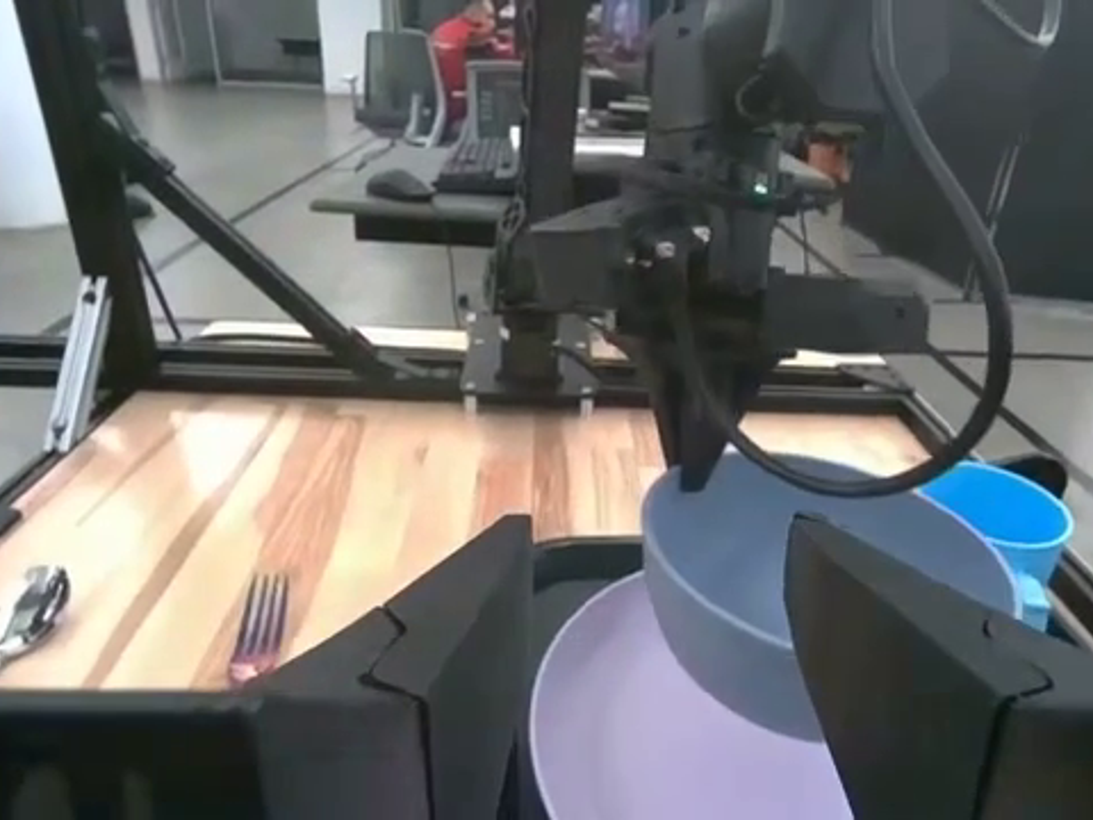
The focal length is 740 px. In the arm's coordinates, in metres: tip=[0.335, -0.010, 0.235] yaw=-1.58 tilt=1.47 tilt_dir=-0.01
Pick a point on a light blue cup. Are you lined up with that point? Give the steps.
Light blue cup: at (1018, 515)
Spot straight below the gripper: below the image
Error right in the image: about 0.264 m
Error up in the image: about 0.281 m
Image right, in the arm's axes = (cos(yaw), sin(yaw)) = (cos(-1.58), sin(-1.58)) = (-0.009, -1.000)
Image up, in the arm's axes = (-sin(yaw), cos(yaw)) = (1.000, -0.009)
Move = error right * image right + error up * image up = 0.264 * (-0.009, -1.000) + 0.281 * (1.000, -0.009) = (0.279, -0.267) m
New position = tip + move = (0.335, -0.010) + (0.279, -0.267) = (0.614, -0.277) m
Length of the move = sqrt(0.279^2 + (-0.267)^2) = 0.386 m
Lined up (within 0.02 m)? 0.386 >= 0.02, so no
